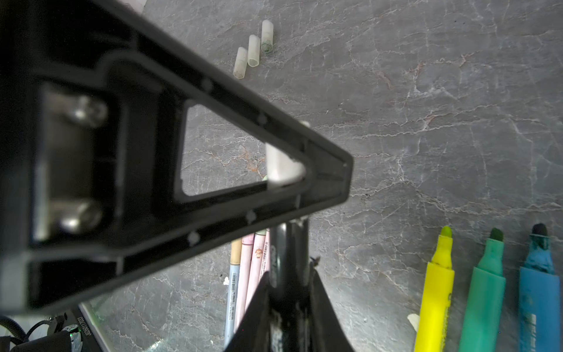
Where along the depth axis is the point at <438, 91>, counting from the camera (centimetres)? approximately 16.8 centimetres
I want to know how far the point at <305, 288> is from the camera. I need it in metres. approximately 0.073 metres
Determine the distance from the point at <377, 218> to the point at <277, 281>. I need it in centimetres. approximately 12.4 centimetres
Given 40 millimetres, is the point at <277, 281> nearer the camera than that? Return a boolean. false
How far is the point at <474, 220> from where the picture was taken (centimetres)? approximately 14.0 centimetres
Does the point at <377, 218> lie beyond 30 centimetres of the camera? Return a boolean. false
